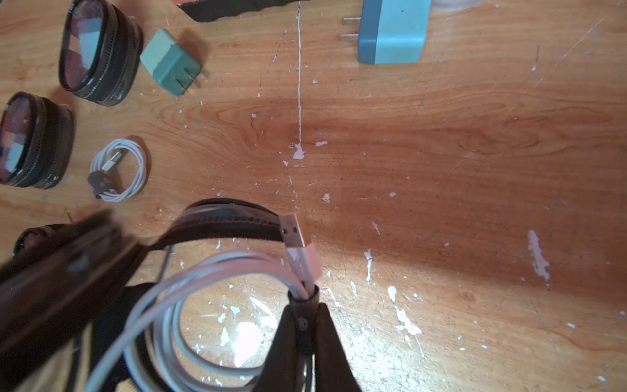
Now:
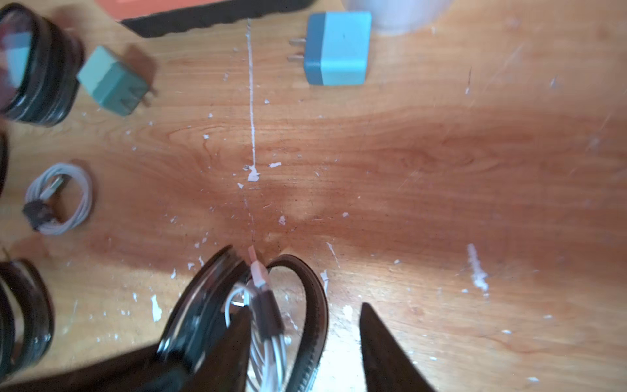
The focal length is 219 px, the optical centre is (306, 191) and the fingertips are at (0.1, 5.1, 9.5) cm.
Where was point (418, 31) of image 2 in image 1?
[479, 7]
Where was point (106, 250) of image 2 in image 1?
[157, 220]
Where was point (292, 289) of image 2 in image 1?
[334, 266]
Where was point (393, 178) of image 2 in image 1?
[446, 159]
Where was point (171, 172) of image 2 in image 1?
[220, 149]
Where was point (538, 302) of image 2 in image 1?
[610, 296]
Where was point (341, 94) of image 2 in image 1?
[392, 73]
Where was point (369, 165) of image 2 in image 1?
[420, 146]
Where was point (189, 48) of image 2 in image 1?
[240, 32]
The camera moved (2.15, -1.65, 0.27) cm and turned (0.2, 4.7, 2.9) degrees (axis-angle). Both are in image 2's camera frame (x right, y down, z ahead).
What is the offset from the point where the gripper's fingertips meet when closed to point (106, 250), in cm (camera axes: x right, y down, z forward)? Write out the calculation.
Match in image 1: (157, 220)
Lens distortion: small
Without the rotation = (157, 220) rotated by (-0.2, -4.7, -2.9) degrees = (131, 231)
Shift in x = 131 - 106 = 25 px
Pixels from centre = 131 - 306 = -175 px
Depth = (focal length * move right - pixels from centre * move ahead) / shift = (219 * 2.15 - (-175) * 0.27) / 25 = (470.85 - (-47.25)) / 25 = 518.1 / 25 = 20.7 cm
Right of the camera ~ -18.9 cm
Down from the camera ~ 5.2 cm
Offset = (right, down, depth) - fingertips = (-18.9, 5.2, 20.7) - (0.1, 5.1, 9.5) = (-19.0, 0.1, 11.2) cm
Between the fingers? no
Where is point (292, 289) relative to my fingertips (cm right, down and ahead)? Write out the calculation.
Match in image 1: (334, 266)
Lens distortion: small
Without the rotation = (334, 266) rotated by (-0.2, -4.7, -2.9) degrees = (320, 265)
Shift in x = 320 - 292 = 28 px
Pixels from centre = 320 - 306 = 14 px
Depth = (focal length * move right - pixels from centre * move ahead) / shift = (219 * 2.15 - 14 * 0.27) / 28 = (470.85 - 3.78) / 28 = 467.07 / 28 = 16.7 cm
Right of the camera ~ -1.1 cm
Down from the camera ~ 7.0 cm
Offset = (right, down, depth) - fingertips = (-1.1, 7.0, 16.7) - (0.1, 5.1, 9.5) = (-1.2, 1.9, 7.2) cm
Between the fingers? no
